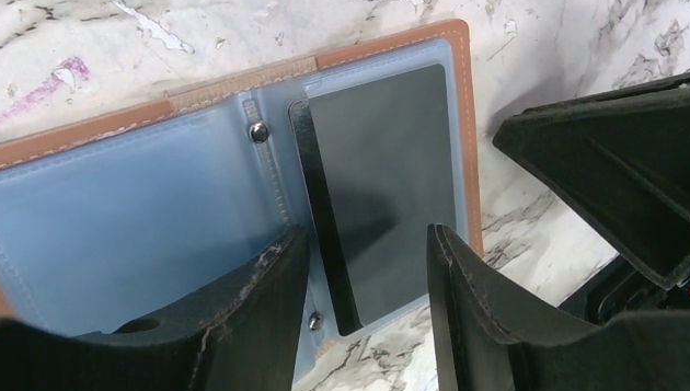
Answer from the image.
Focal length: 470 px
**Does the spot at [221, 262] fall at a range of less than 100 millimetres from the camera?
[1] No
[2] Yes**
1

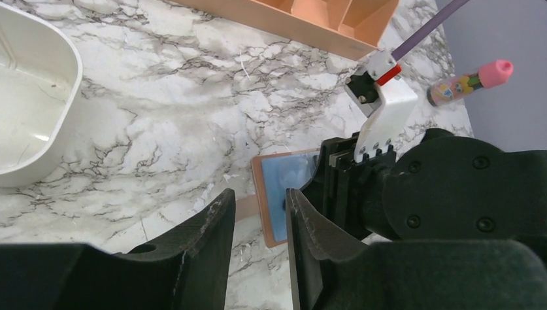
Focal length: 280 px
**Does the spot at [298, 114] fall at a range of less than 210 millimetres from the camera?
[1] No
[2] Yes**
1

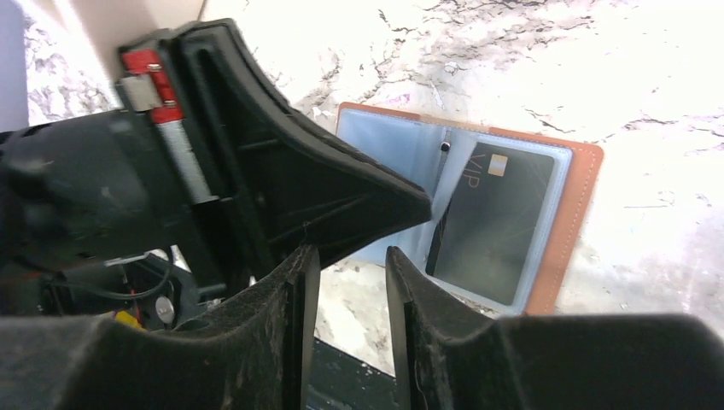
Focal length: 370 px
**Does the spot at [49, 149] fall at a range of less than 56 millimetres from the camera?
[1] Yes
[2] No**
2

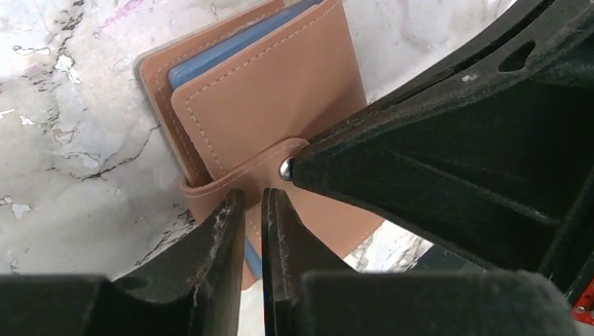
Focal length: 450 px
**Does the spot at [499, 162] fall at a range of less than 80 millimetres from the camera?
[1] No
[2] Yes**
1

